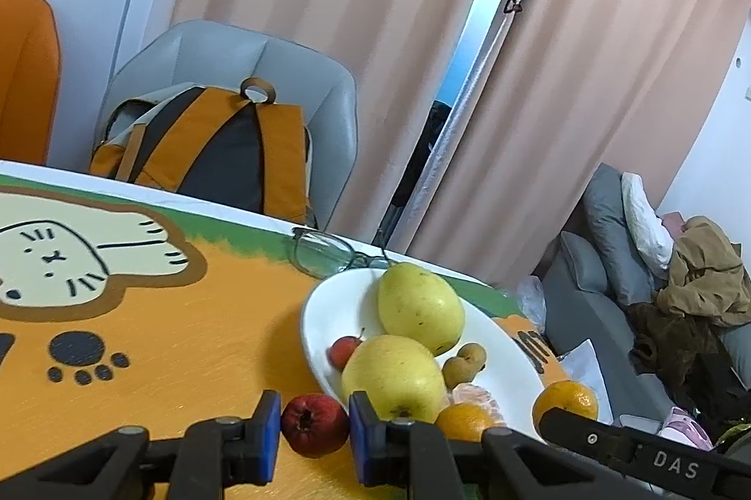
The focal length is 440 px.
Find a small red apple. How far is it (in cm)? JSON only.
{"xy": [315, 424], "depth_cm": 12.9}
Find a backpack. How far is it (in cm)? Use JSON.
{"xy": [202, 142], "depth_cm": 63.8}
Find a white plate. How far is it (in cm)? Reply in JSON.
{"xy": [342, 303], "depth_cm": 33.9}
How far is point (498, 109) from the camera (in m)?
1.439
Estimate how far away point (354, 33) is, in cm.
127.1
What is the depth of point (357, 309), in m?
0.352
